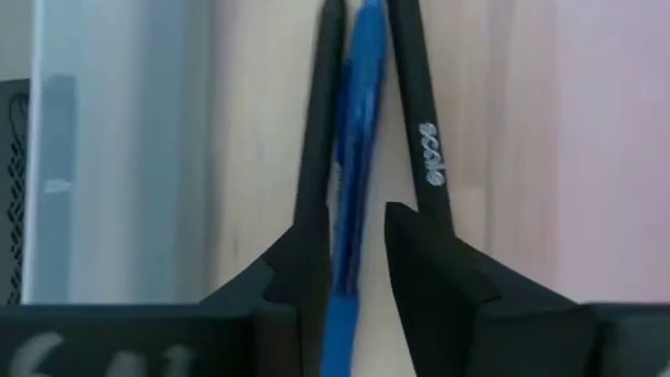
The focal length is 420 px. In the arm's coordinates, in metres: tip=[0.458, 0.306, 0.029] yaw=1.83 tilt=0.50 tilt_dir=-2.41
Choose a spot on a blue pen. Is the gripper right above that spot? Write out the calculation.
Blue pen: at (354, 134)
Going straight down, the gripper lands at: (361, 219)
Offset right in the image ≈ -0.002 m
Offset up in the image ≈ 0.024 m
Image right, in the arm's axes = (cos(yaw), sin(yaw)) = (cos(1.83), sin(1.83)) = (-0.256, 0.967)
Image up, in the arm's axes = (-sin(yaw), cos(yaw)) = (-0.967, -0.256)
Move = offset right × image right + offset up × image up = -0.002 × (-0.256, 0.967) + 0.024 × (-0.967, -0.256) = (-0.023, -0.008) m
New position = tip + move = (0.458, 0.306) + (-0.023, -0.008) = (0.435, 0.298) m
Length of the move = √((-0.023)² + (-0.008)²) = 0.024 m
Lined up (within 0.02 m)? 0.024 ≥ 0.02, so no
